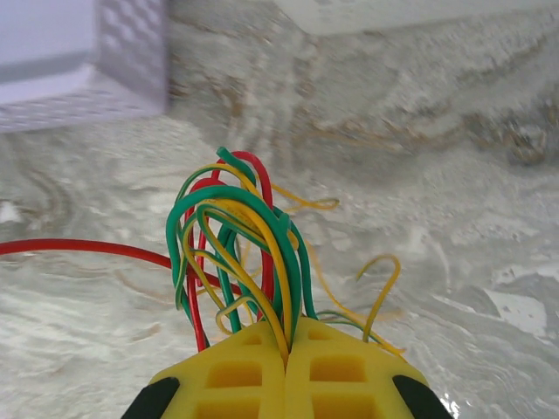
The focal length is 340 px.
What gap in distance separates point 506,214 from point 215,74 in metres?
0.208

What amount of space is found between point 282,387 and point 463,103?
208 mm

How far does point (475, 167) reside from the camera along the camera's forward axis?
20.4cm

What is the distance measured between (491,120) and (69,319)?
31.7 cm

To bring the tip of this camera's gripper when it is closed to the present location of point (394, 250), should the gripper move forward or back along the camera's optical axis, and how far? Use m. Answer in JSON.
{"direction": "forward", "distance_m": 0.117}

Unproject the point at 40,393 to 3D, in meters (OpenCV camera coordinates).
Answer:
(-0.178, 0.136, 0.251)

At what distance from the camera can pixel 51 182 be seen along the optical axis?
0.848 feet

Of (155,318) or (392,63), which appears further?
(155,318)

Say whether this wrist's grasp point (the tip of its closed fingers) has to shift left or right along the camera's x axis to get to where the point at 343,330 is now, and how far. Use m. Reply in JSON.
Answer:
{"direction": "right", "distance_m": 0.038}

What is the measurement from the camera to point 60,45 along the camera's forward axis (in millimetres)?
260

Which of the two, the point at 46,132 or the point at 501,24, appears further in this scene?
the point at 46,132

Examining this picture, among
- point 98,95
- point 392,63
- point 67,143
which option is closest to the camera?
point 98,95

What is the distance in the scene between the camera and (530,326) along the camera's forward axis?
194mm

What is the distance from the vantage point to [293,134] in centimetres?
22.6

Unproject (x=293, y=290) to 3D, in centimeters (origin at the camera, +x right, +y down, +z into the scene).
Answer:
(0.3, 1.9, 8.0)

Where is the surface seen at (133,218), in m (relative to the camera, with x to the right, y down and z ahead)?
(-0.106, 0.006, 0.244)

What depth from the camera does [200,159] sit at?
237 mm

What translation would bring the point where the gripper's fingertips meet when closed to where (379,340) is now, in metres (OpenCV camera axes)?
(0.060, 0.045, 0.115)

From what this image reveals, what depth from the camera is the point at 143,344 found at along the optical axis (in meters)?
0.238

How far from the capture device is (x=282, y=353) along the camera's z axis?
0.238ft

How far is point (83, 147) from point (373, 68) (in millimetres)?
216

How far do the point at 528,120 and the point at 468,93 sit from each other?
0.122 feet

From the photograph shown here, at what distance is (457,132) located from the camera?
0.679 feet

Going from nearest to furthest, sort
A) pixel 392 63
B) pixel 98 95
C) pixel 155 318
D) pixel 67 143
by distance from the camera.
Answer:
pixel 98 95 < pixel 392 63 < pixel 155 318 < pixel 67 143

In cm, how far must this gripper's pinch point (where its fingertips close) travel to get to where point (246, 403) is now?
3.5

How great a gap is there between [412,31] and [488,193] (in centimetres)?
11.2

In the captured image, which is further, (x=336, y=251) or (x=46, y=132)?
(x=46, y=132)
